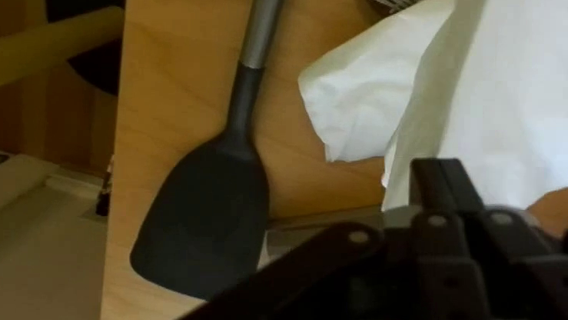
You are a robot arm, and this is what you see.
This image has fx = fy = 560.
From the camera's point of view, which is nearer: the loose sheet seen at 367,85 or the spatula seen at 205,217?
The loose sheet
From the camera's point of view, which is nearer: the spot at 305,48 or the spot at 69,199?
The spot at 305,48
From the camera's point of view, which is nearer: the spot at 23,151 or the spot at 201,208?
The spot at 201,208
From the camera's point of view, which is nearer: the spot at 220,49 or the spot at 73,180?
The spot at 220,49
